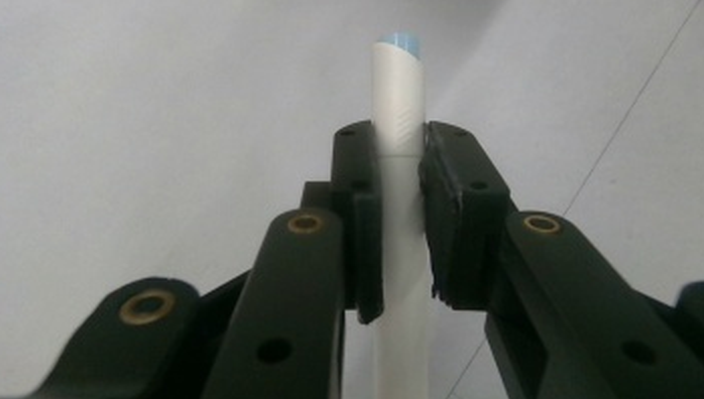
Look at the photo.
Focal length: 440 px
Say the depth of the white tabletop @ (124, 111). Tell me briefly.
Looks like 17.5 centimeters.

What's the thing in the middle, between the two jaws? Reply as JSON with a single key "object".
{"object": "slim white cylinder, like a marker or pen"}

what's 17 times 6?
102

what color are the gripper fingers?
Black

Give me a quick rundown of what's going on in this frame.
A two-jaw gripper is closed around a slim white cylindrical object with a light blue end, possibly a marker or pen. Behind it is a plain pale surface with a thin dark line running diagonally on the right.

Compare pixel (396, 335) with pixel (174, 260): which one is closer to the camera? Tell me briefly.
It's pixel (396, 335).

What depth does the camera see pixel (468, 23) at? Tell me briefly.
The camera is 17.0 centimeters from pixel (468, 23).

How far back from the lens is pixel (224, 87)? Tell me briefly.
Estimated at 17.4 centimeters.

